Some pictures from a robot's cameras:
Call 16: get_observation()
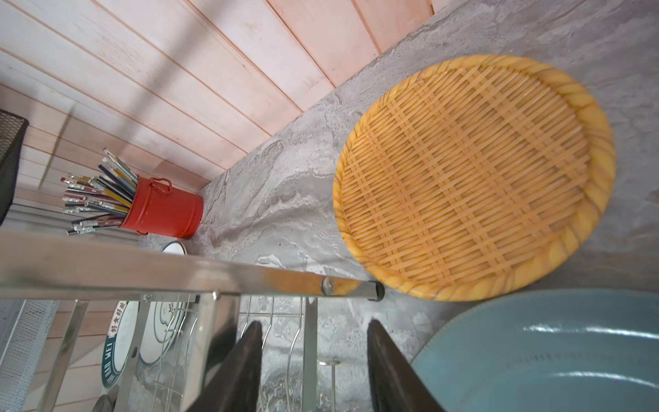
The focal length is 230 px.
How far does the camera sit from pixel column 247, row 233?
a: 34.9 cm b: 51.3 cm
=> a: 34.9 cm
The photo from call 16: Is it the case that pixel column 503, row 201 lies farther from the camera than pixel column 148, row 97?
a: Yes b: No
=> b: No
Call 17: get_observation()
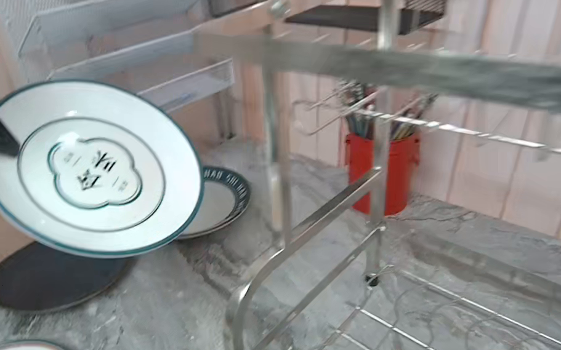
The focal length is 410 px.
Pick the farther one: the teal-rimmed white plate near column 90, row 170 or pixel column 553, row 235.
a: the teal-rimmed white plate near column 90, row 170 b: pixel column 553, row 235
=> b: pixel column 553, row 235
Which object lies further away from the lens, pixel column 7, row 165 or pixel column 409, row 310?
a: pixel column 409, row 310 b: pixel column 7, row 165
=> a: pixel column 409, row 310
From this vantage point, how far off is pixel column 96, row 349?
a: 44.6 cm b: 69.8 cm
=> a: 44.6 cm
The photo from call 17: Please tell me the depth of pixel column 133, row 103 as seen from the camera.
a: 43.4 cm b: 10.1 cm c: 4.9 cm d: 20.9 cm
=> a: 43.4 cm
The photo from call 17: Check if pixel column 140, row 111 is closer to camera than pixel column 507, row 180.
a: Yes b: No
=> a: Yes
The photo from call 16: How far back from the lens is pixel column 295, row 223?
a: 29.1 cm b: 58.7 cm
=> a: 29.1 cm
